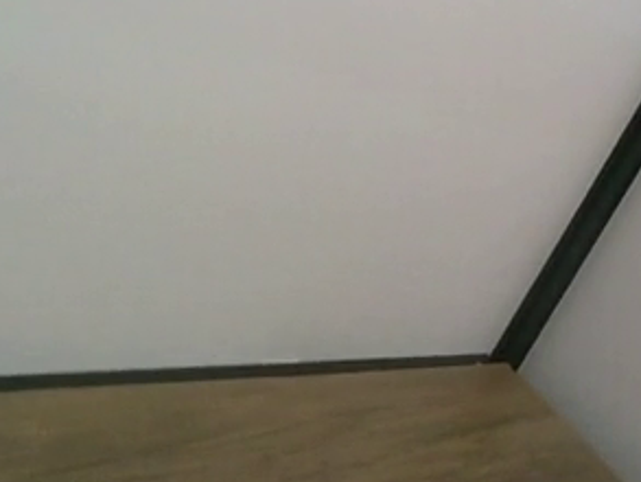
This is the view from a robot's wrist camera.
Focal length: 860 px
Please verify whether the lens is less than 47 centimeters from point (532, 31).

Nope

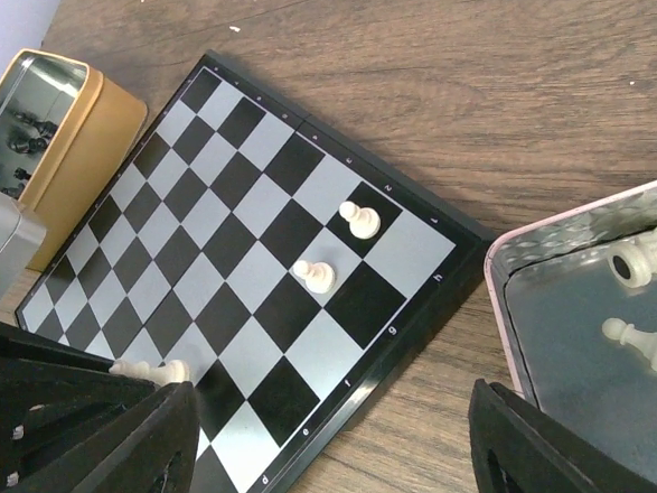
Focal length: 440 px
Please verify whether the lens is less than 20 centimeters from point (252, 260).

Nope

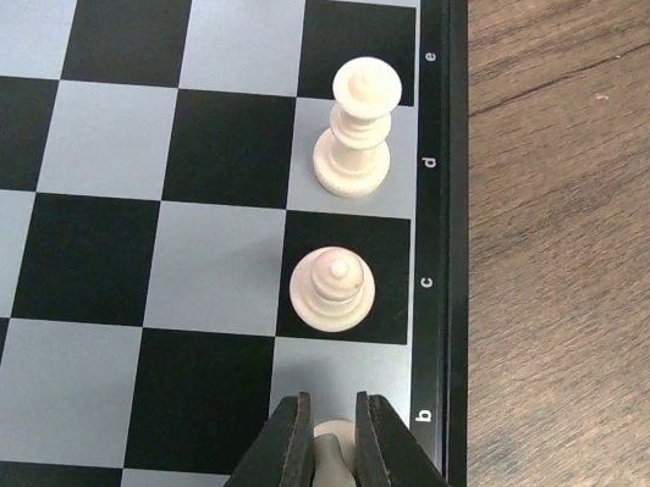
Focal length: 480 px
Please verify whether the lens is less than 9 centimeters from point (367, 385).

Nope

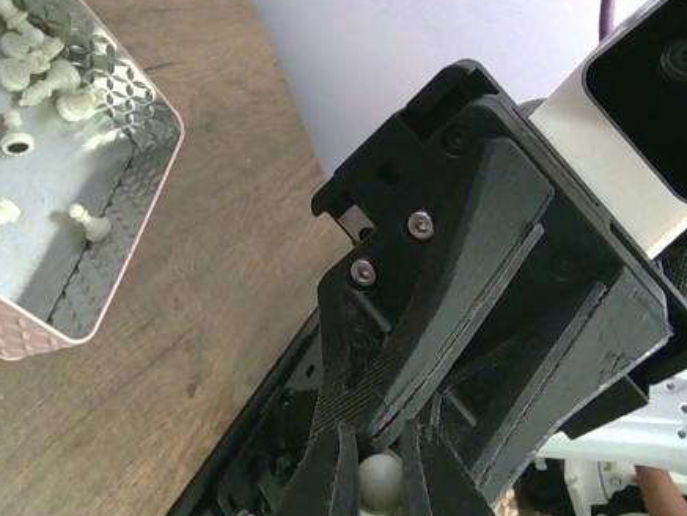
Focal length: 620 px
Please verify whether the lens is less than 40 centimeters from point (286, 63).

Nope

